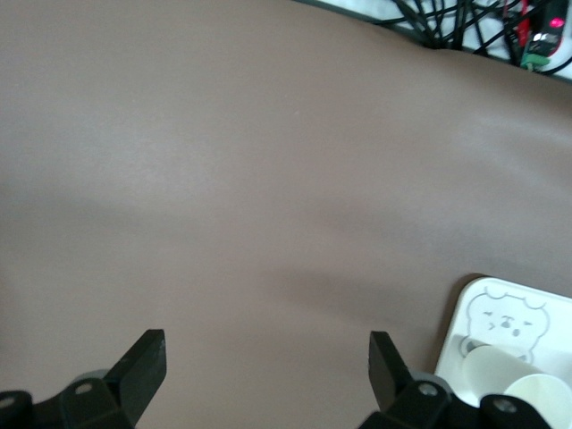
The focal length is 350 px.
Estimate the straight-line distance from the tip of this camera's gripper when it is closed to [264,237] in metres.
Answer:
0.23

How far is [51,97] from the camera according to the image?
37.0cm

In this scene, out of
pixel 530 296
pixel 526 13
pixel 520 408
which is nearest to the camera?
pixel 520 408

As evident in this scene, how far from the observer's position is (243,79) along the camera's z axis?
0.38 meters

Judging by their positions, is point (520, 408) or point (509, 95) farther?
point (509, 95)

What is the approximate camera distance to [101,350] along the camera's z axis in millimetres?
393

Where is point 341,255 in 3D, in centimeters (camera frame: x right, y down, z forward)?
(6.0, 4.2, 39.6)

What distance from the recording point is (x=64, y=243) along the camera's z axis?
38.3 centimetres

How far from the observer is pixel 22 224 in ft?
1.25

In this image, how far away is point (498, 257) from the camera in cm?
40.3

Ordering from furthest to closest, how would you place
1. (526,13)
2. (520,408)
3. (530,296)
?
(530,296), (526,13), (520,408)

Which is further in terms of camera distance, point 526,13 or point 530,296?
point 530,296

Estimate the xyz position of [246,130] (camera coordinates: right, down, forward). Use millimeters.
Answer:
(-47, -97, 381)

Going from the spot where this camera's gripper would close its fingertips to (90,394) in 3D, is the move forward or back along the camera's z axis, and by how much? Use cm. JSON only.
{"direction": "back", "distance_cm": 6.0}

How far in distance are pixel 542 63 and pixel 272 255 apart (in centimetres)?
36.7

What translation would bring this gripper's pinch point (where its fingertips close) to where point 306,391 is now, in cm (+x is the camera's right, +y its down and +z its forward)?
(3.1, 14.1, 24.2)

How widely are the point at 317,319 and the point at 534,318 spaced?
258mm

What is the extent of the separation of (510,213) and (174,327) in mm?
410

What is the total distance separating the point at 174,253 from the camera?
0.39 m

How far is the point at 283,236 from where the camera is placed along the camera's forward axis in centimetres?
39.2

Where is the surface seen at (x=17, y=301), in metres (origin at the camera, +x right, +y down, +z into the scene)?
(-0.305, 0.093, 0.386)

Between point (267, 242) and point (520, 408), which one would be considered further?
point (267, 242)

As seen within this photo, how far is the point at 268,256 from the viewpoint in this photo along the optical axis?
1.288 ft

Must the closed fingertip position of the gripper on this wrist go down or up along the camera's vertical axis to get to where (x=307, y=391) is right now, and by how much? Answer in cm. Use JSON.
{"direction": "down", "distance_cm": 14.1}

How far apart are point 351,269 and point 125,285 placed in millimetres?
257

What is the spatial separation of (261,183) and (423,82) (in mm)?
213

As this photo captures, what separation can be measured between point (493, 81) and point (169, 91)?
14.24 inches
